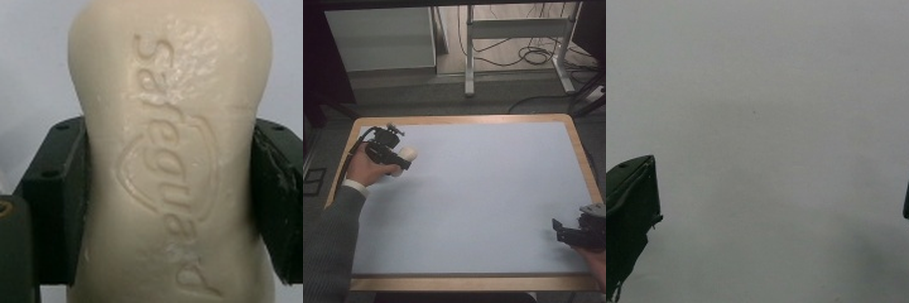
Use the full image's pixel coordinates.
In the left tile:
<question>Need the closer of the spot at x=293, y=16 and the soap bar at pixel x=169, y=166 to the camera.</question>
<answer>The soap bar at pixel x=169, y=166.</answer>
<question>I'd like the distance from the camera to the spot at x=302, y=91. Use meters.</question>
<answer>About 0.211 m.</answer>
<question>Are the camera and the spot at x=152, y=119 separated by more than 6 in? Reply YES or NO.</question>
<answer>NO.</answer>
